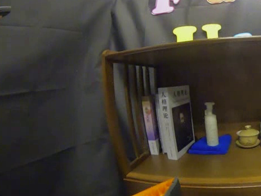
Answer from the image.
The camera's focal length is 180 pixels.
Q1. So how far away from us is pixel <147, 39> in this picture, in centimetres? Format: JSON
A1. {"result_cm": 140.0}

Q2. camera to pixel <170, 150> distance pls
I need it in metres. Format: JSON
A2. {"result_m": 0.558}

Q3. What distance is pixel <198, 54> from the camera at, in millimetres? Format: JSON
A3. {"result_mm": 496}

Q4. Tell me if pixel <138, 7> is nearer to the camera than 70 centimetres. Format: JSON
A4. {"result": false}

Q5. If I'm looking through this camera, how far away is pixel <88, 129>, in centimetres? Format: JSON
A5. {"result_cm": 107.3}

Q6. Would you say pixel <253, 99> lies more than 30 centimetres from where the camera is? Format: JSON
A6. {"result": true}

